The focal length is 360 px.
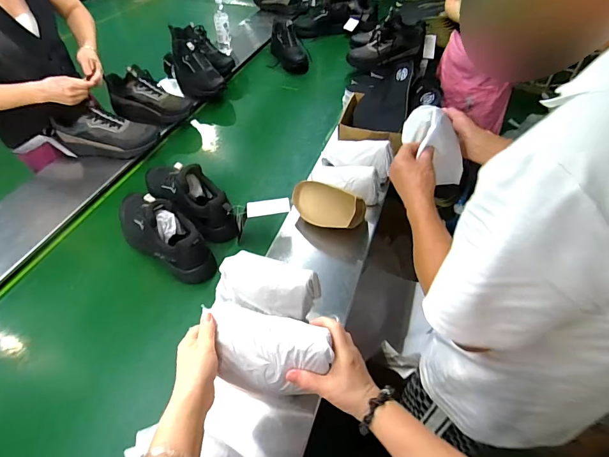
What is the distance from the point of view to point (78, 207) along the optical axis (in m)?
1.005

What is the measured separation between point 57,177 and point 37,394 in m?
0.675

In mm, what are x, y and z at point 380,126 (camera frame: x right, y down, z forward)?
(243, -327, 1140)

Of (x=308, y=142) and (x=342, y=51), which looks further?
(x=342, y=51)

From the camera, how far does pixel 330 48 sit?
1619 millimetres

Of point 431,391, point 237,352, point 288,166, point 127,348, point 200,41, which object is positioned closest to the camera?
point 237,352

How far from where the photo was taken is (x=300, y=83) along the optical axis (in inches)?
58.60

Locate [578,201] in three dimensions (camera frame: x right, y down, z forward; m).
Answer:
(0.178, -0.018, 0.231)

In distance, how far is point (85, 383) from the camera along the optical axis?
0.738 metres

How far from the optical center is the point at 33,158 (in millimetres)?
1115

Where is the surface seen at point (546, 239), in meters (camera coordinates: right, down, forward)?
(0.175, 0.008, 0.256)

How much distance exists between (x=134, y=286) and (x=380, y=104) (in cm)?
90.6

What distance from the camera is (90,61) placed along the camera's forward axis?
0.992m

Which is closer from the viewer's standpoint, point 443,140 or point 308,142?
point 443,140

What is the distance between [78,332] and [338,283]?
0.589 m

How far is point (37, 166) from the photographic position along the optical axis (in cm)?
112.7

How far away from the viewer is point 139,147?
3.723 ft

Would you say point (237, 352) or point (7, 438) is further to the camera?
point (7, 438)

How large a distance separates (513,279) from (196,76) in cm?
137.0

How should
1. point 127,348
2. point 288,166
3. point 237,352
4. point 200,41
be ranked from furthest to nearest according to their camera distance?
1. point 200,41
2. point 288,166
3. point 127,348
4. point 237,352

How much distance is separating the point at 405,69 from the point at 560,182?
100.9 centimetres

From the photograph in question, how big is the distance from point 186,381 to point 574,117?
0.451 m

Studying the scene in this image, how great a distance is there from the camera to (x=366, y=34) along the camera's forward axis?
63.99 inches
